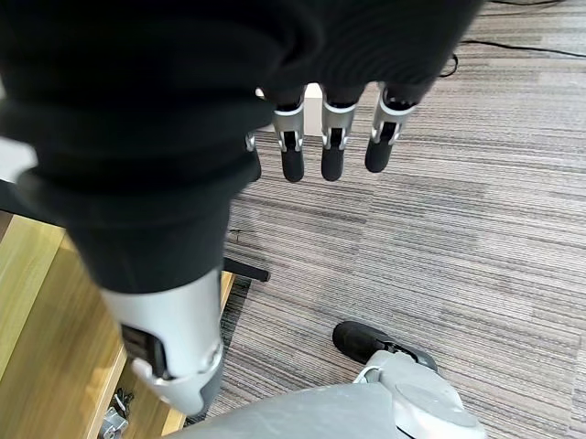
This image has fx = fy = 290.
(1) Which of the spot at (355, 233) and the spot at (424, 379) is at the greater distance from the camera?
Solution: Checking the spot at (355, 233) against the spot at (424, 379), the farther from the camera turns out to be the spot at (355, 233).
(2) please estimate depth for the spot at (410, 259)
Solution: The spot at (410, 259) sits 22.1 inches from the camera.
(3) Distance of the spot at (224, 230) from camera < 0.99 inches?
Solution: no
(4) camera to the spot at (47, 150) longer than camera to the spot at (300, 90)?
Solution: no
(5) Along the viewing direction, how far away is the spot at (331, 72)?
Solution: The camera's distance to the spot at (331, 72) comes out to 2.4 inches.
